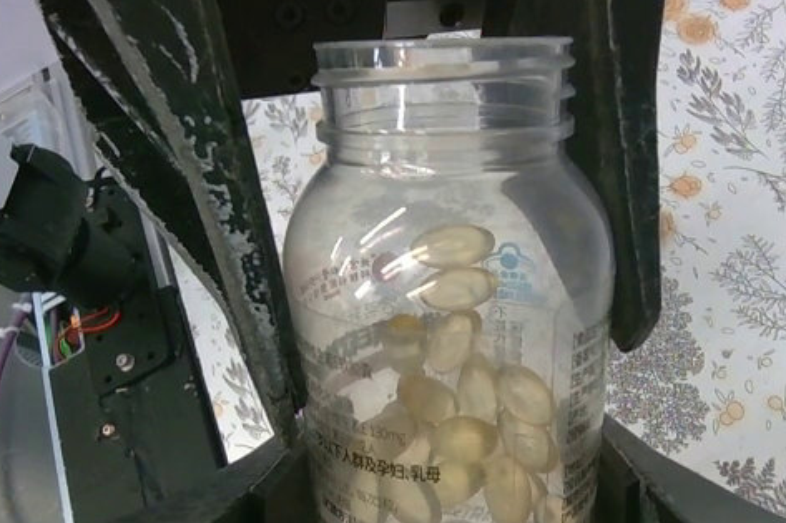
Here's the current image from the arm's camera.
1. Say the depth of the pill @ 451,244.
The range from the camera to the pill @ 451,244 is 8.2 centimeters.
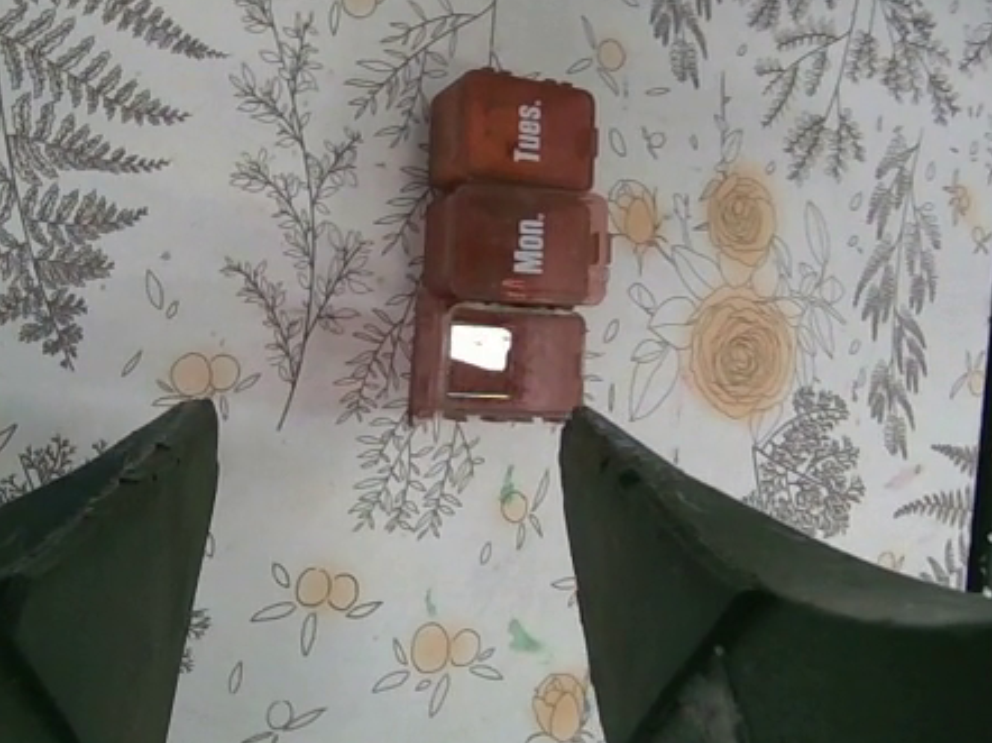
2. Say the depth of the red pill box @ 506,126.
The range from the camera to the red pill box @ 506,126 is 21.5 centimeters.
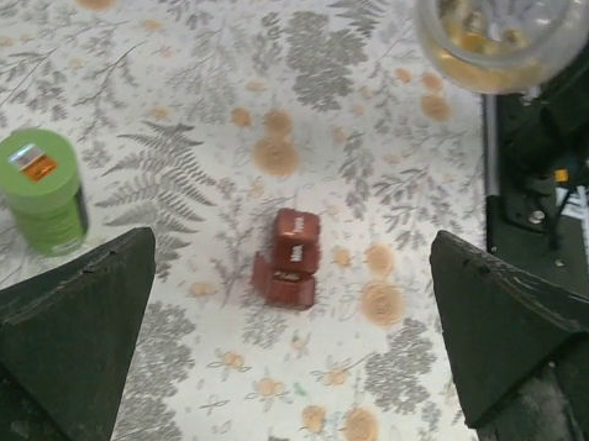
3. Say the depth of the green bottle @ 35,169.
The range from the camera to the green bottle @ 35,169 is 29.9 centimeters.
